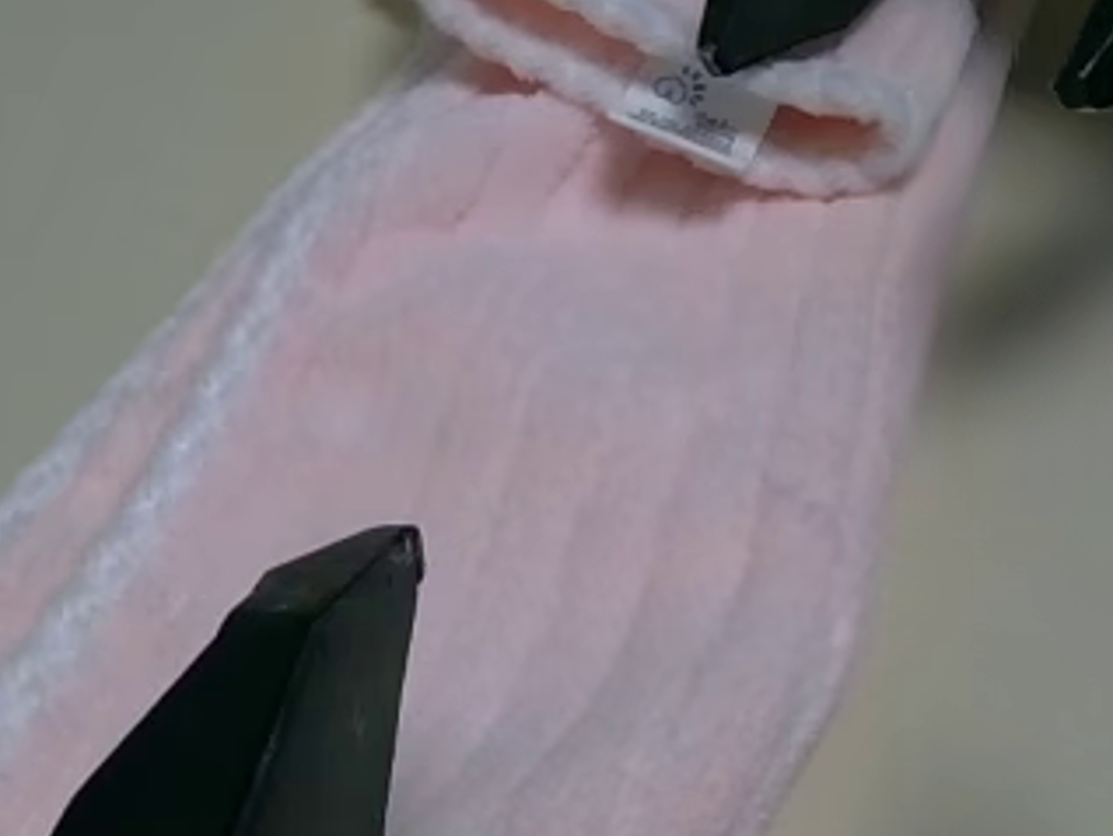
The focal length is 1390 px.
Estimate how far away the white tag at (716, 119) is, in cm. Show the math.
Real size: about 2.6 cm
Edges: (634, 81), (761, 141)
Size in the image = sqrt((761 - 634)^2 + (141 - 81)^2) = 140 px
Depth = focal length * real size / size in the image = 1390 * 2.6 / 140 = 25.8 cm
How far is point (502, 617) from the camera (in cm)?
19.6
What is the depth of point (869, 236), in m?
0.25
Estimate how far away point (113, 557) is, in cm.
20.7
